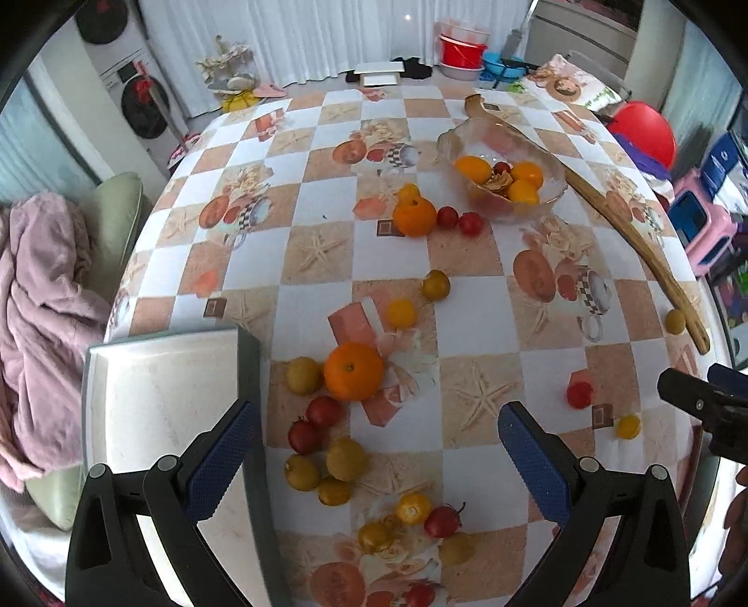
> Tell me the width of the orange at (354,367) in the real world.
3.8 centimetres.
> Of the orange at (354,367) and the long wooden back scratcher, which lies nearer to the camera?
The orange.
